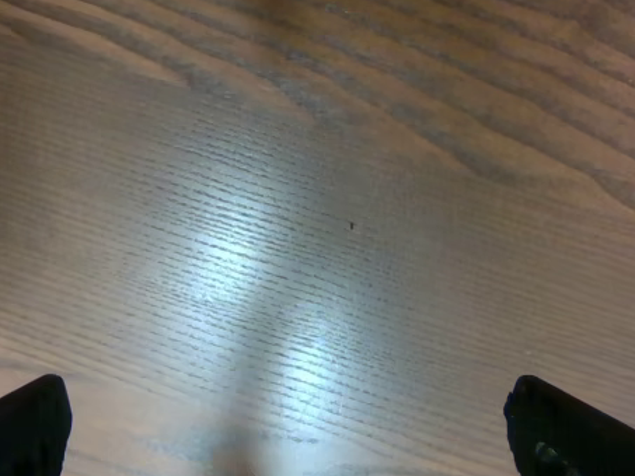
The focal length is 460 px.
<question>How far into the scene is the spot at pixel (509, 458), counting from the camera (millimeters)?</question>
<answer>283 millimeters.</answer>
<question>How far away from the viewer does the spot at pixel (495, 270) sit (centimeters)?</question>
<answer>23.5 centimeters.</answer>
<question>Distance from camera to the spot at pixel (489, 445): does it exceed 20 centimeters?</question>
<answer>Yes.</answer>
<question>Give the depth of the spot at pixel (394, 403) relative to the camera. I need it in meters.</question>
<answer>0.268 meters.</answer>
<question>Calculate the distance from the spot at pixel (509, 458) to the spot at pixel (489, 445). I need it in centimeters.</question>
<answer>1.6 centimeters.</answer>
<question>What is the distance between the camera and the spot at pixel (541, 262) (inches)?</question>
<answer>9.2 inches.</answer>
